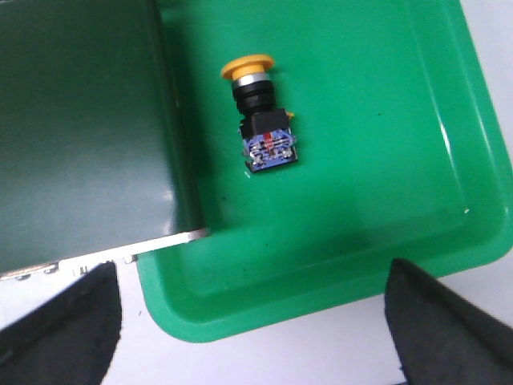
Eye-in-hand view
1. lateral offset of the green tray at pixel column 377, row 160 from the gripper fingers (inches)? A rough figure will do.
3 inches to the right
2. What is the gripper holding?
Nothing
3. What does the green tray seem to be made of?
Plastic
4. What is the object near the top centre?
It is a small black device with a round orange cap.
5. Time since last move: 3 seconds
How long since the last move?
It has been 3 seconds since the last move.
